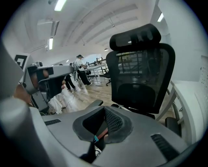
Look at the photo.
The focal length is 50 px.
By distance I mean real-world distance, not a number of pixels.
Calculate the distance from pixel x=69, y=92 to pixel x=91, y=97. Tell me briefly. -> Close to 1684 mm.
Distance between pixel x=110, y=104 and pixel x=114, y=52 please
Tell me briefly. -> Best guess: 1107 mm.
Given pixel x=114, y=52 and pixel x=110, y=104, return the one closer to the camera. Tell me briefly. -> Closer: pixel x=114, y=52
